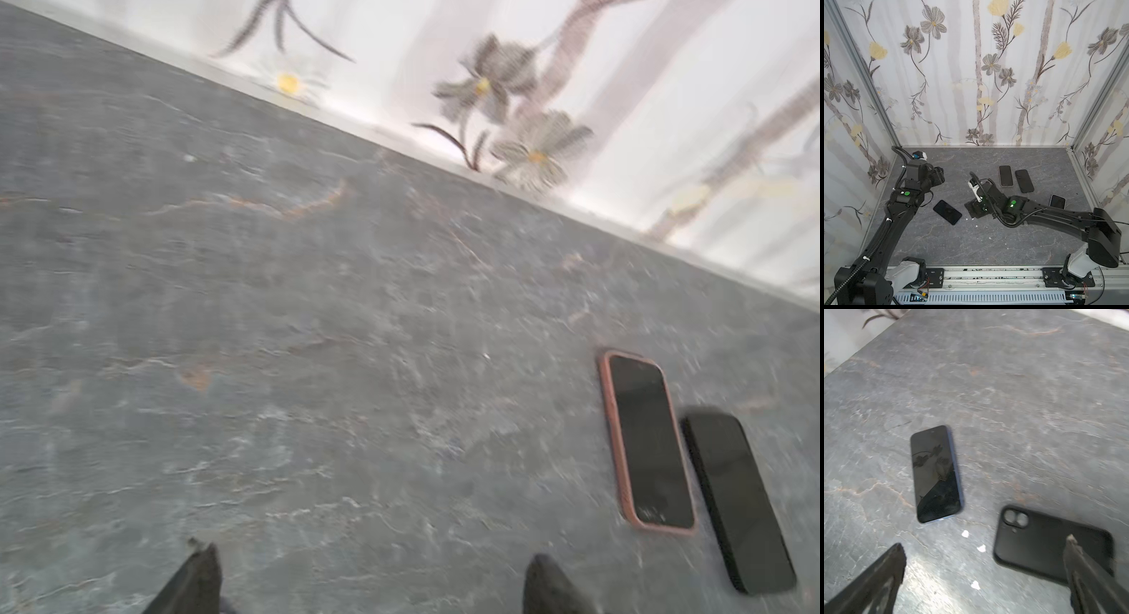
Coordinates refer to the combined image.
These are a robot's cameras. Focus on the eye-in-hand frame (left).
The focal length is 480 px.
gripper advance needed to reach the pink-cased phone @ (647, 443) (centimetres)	27.5
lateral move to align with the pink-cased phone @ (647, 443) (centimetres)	25.5 right
